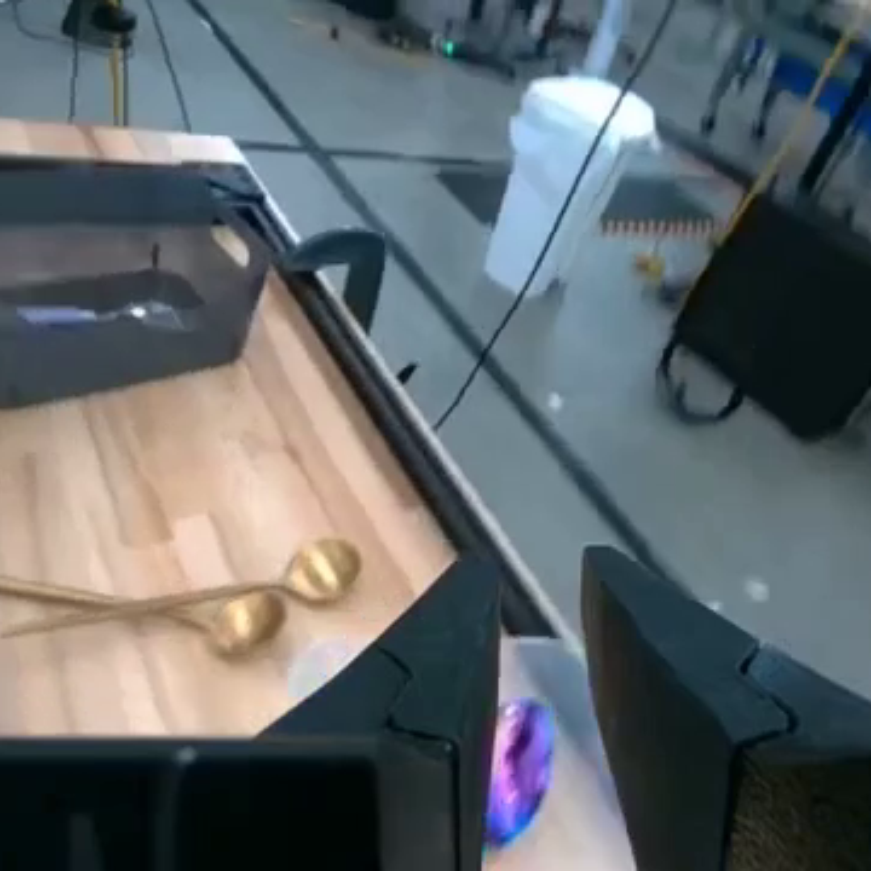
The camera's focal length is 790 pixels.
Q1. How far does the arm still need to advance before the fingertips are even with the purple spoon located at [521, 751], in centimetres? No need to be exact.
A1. Still 18 centimetres.

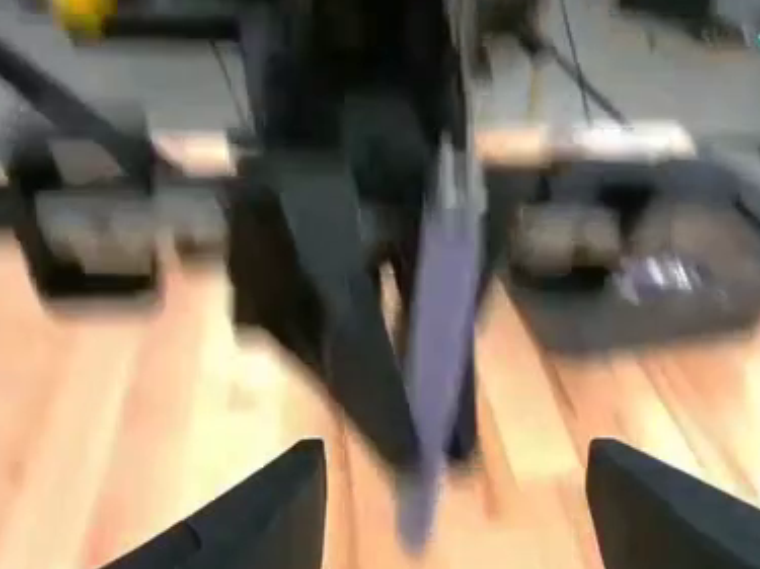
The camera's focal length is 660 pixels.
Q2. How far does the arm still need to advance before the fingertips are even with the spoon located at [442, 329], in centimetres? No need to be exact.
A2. Still 4 centimetres.

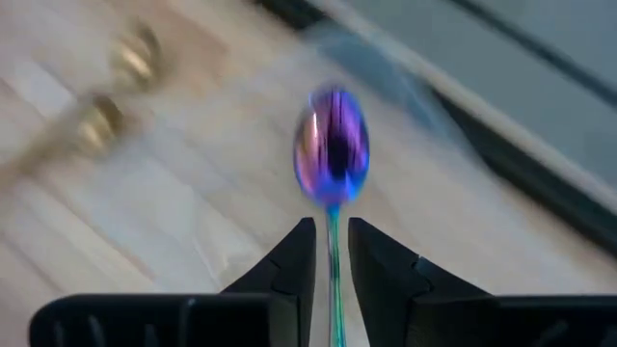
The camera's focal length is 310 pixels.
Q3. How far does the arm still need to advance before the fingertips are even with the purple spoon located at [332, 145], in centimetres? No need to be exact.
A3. Still 5 centimetres.

